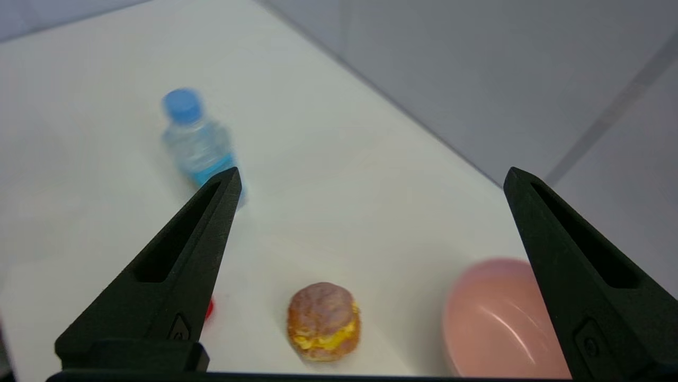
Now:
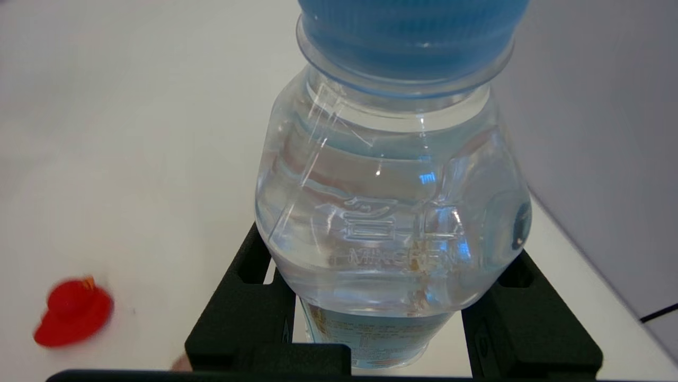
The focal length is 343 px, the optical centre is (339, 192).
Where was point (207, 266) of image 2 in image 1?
[262, 254]
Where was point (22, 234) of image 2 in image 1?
[100, 270]
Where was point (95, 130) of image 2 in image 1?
[109, 174]
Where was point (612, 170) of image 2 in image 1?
[497, 133]
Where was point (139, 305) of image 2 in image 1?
[226, 293]
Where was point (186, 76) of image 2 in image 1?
[164, 111]
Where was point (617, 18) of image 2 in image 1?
[484, 47]
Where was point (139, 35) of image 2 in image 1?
[96, 79]
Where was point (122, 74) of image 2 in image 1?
[103, 119]
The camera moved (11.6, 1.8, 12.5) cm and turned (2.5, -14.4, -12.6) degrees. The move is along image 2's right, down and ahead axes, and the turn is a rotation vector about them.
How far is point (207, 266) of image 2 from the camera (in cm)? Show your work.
In image 1: (262, 254)
Lens distortion: small
Without the rotation = (262, 254) rotated by (-2.5, 14.4, 12.6) degrees = (336, 259)
Parallax in x = 336 − 207 = 129 px
Pixels from centre = 336 − 339 = -3 px
Depth = (focal length × move right − pixels from centre × move ahead) ÷ parallax = (343 × 11.6 − (-3) × 12.5) ÷ 129 = (3978.8 − (-37.5)) ÷ 129 = 4016.3 ÷ 129 = 31.1 cm
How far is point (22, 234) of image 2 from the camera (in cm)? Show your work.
In image 1: (100, 270)
Lens distortion: small
Without the rotation = (100, 270) rotated by (-2.5, 14.4, 12.6) degrees = (198, 236)
Parallax in x = 198 − 22 = 176 px
Pixels from centre = 198 − 339 = -141 px
Depth = (focal length × move right − pixels from centre × move ahead) ÷ parallax = (343 × 11.6 − (-141) × 12.5) ÷ 176 = (3978.8 − (-1762.5)) ÷ 176 = 5741.3 ÷ 176 = 32.6 cm
